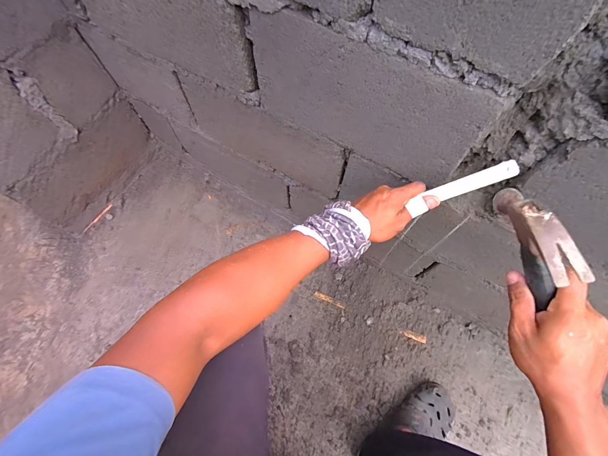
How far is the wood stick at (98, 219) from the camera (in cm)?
95.1
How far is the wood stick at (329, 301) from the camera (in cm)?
86.6
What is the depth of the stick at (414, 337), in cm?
82.5
